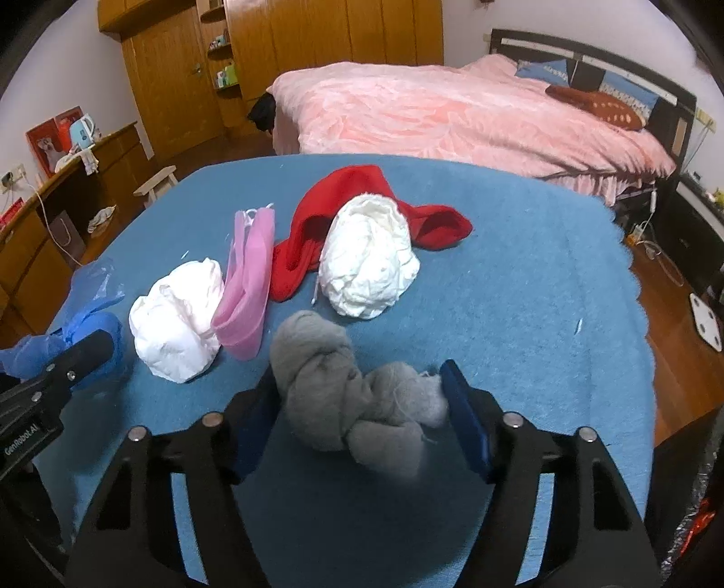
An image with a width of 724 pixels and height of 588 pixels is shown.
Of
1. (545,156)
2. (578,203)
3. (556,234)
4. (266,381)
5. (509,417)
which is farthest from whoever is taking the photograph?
(545,156)

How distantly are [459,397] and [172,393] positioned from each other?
0.15 m

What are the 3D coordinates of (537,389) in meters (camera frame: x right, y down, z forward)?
(0.087, 0.046, 0.114)

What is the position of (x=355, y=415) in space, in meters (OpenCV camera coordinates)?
(-0.003, 0.040, 0.087)

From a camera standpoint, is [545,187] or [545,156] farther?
[545,156]

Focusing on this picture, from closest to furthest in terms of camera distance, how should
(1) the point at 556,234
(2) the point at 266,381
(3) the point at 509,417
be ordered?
(3) the point at 509,417 < (2) the point at 266,381 < (1) the point at 556,234

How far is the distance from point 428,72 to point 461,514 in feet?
5.45

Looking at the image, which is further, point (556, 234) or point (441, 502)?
point (556, 234)

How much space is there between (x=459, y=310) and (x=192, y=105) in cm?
358.7

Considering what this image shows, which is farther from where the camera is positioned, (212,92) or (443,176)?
(212,92)

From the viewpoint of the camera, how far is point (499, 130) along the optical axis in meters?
0.43

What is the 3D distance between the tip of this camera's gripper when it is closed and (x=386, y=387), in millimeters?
35

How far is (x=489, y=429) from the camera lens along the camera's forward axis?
6.8 centimetres

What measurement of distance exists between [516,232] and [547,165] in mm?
460

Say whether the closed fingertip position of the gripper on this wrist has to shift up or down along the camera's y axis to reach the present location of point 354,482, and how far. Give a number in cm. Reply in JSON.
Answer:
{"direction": "down", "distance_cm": 4.2}

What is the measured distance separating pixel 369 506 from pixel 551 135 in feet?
2.40

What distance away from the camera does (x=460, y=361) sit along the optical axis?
13.0cm

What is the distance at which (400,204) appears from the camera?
14.7 cm

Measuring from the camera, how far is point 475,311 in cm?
14.8

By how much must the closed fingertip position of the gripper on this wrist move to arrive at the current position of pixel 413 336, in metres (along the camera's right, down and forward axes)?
(0.025, -0.016, 0.013)

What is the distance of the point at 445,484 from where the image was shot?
3.69 inches

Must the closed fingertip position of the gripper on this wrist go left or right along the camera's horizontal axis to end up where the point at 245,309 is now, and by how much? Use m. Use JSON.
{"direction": "left", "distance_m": 0.055}

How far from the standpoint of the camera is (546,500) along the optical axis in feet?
0.26

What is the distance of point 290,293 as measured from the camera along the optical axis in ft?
0.53

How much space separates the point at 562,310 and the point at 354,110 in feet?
1.48

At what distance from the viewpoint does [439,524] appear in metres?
0.08

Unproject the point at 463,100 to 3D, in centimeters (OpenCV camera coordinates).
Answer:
(21.3, -41.8, 45.1)
